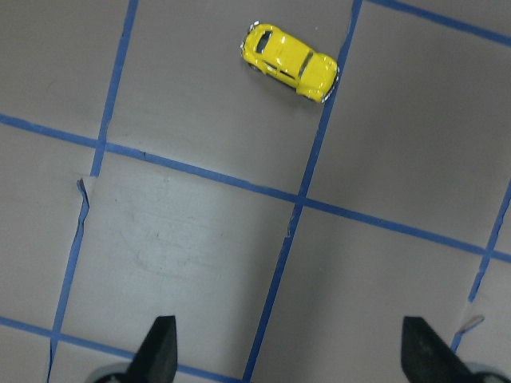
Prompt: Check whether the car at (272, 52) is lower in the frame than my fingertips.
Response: No.

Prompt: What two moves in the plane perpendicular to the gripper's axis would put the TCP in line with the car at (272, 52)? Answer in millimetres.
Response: The in-plane displacement from the gripper axis to the car at (272, 52) amounts to 4mm right and 182mm up.

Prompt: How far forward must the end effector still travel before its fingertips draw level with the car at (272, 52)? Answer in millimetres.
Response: The forward offset of the car at (272, 52) from the gripper's fingertips along the tool axis is 254mm.

